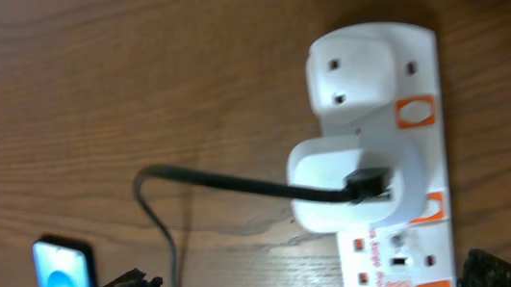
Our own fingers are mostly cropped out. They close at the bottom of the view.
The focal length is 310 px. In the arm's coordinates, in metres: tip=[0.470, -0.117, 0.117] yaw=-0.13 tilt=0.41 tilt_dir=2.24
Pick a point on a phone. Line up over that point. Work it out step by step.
Phone: at (63, 258)
Spot straight below the gripper: (332, 221)
Error right in the picture ~ -0.277 m
Error up in the picture ~ -0.083 m
Picture right, in the arm's axes = (cos(yaw), sin(yaw)) = (cos(-0.13), sin(-0.13)) = (0.992, -0.130)
Picture up, in the arm's axes = (-sin(yaw), cos(yaw)) = (0.130, 0.992)
Move = error right * picture right + error up * picture up = -0.277 * (0.992, -0.130) + (-0.083) * (0.130, 0.992) = (-0.286, -0.046) m
Goal = tip + move = (0.470, -0.117) + (-0.286, -0.046) = (0.184, -0.163) m
Distance to move = sqrt((-0.286)**2 + (-0.046)**2) = 0.290 m
Lined up already (within 0.02 m)? 0.290 >= 0.02, so no
